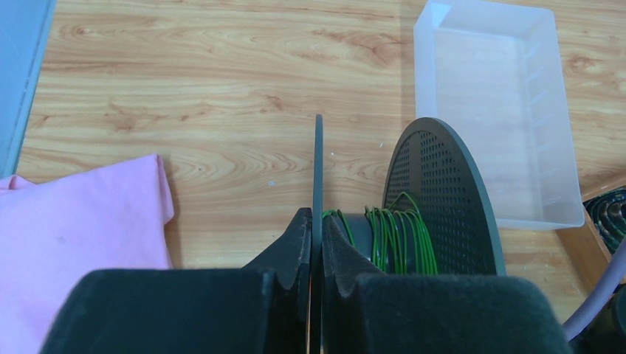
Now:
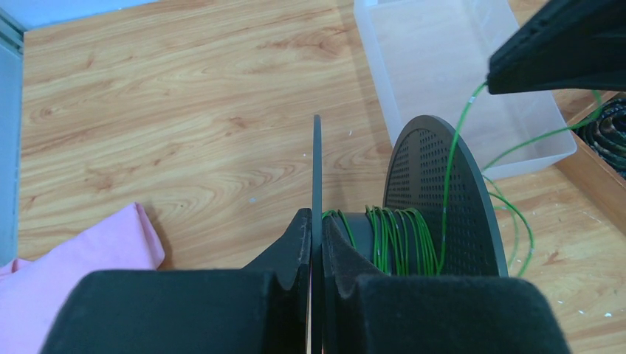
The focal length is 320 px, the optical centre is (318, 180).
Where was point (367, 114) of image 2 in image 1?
[401, 132]
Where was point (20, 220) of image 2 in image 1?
[26, 136]
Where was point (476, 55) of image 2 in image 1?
[515, 106]
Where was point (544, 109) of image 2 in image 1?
[564, 177]
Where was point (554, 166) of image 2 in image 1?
[555, 231]
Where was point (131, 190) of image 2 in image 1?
[151, 139]
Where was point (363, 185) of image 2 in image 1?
[380, 199]
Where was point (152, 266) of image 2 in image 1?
[160, 225]
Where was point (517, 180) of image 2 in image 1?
[519, 234]
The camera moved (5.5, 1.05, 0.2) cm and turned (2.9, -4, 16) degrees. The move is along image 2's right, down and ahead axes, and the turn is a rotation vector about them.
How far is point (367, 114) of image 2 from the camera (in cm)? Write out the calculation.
In image 1: (401, 132)
Lens distortion: small
Without the rotation = (401, 132) rotated by (-2.9, 4, -16) degrees = (410, 123)
Disparity in x = 410 - 367 = 43 px
Pixels from centre = 410 - 318 = 92 px
Depth = (focal length × move right - pixels from centre × move ahead) / disparity = (320 × 5.5 - 92 × 0.2) / 43 = (1760 - 18.4) / 43 = 1741.6 / 43 = 40.5 cm
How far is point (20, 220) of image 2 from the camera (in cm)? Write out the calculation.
In image 1: (26, 136)
Lens distortion: small
Without the rotation = (26, 136) rotated by (-2.9, 4, -16) degrees = (66, 229)
Disparity in x = 66 - 20 = 46 px
Pixels from centre = 66 - 318 = -252 px
Depth = (focal length × move right - pixels from centre × move ahead) / disparity = (320 × 5.5 - (-252) × 0.2) / 46 = (1760 - (-50.4)) / 46 = 1810.4 / 46 = 39.4 cm
